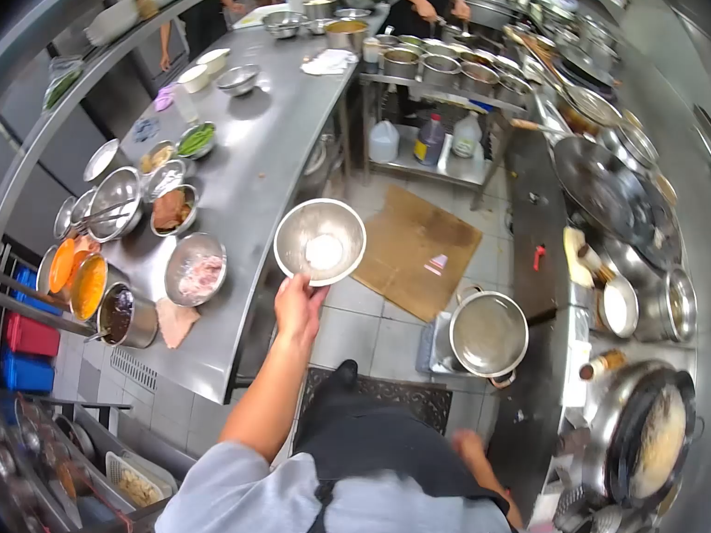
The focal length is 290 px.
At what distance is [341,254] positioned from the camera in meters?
0.595

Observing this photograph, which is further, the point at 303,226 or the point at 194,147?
the point at 194,147

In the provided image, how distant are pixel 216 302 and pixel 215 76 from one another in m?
1.032

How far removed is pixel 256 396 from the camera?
0.372m

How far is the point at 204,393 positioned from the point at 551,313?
96.9 centimetres

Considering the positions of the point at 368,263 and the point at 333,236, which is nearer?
the point at 333,236

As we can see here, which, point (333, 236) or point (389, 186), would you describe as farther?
point (389, 186)

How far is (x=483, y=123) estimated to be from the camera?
135.3 cm

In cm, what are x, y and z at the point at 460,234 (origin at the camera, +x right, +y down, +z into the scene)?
(60.8, -19.1, 157.5)

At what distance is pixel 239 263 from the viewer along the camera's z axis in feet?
2.079

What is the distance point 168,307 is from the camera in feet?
1.872

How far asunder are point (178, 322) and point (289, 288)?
0.329 meters

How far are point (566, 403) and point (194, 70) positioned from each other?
5.734 ft

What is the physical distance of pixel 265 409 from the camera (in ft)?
1.207

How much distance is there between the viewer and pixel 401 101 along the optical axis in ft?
5.763

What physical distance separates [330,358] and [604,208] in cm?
132.8

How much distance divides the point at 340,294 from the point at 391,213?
1.825 feet

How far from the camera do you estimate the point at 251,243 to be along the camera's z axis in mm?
650

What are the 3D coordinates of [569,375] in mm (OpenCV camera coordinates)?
(553, 279, 546)

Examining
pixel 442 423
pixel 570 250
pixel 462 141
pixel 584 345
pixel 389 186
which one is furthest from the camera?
pixel 389 186

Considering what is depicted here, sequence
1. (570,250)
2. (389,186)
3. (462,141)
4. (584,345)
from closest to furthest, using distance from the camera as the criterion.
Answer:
(584,345) → (570,250) → (462,141) → (389,186)

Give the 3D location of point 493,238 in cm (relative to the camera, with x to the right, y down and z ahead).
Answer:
(81.2, -16.7, 153.9)

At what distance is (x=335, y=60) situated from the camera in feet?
2.935
